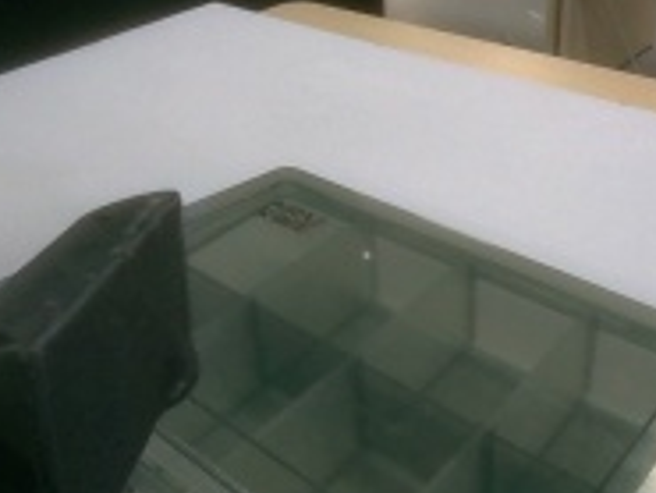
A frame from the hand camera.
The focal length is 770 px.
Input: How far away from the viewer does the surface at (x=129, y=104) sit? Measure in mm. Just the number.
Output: 511
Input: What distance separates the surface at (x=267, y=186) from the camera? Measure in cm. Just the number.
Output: 32.8
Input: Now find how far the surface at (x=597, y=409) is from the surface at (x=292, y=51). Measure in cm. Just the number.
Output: 40.1
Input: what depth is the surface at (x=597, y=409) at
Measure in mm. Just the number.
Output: 227
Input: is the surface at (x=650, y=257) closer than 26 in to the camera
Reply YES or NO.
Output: YES
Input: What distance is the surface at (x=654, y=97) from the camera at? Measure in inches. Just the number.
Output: 20.0
